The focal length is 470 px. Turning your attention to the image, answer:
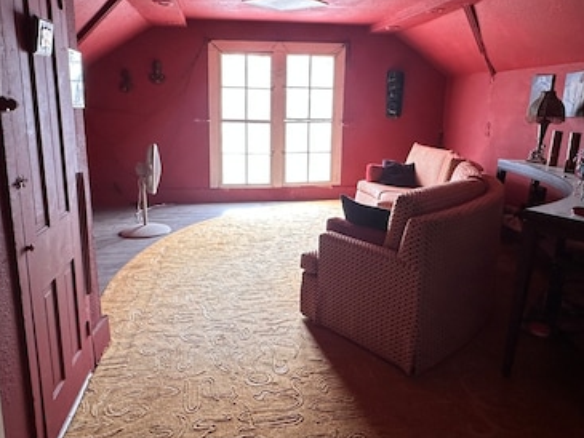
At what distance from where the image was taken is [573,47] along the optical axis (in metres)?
4.03

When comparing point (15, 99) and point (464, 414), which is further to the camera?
point (464, 414)

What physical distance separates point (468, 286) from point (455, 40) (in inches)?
151

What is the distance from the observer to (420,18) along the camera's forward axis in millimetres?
5116

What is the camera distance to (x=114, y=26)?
5078mm

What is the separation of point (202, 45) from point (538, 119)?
4161 mm

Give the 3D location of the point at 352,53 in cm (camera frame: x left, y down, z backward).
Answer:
(-85, -230, -644)

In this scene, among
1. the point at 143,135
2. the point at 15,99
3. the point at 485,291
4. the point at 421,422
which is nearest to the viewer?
the point at 15,99

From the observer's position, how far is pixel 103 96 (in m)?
6.07

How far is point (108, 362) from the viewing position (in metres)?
2.67

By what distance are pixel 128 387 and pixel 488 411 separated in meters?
1.80

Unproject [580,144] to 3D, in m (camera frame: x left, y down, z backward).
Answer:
(-2.62, -0.68, -4.18)

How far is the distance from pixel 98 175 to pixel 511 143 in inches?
202

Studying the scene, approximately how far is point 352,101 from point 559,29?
3.01 meters

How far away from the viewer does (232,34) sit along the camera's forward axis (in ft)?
20.2

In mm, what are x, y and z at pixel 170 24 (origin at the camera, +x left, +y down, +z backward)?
(1505, -2426, -5865)

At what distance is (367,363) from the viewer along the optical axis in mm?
2669

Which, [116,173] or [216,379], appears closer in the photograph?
[216,379]

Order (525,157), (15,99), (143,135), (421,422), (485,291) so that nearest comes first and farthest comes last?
(15,99) < (421,422) < (485,291) < (525,157) < (143,135)

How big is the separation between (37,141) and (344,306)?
1847 millimetres

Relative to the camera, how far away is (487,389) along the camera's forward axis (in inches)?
95.4

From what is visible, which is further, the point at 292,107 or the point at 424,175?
the point at 292,107

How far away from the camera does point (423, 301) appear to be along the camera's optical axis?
2.44 metres
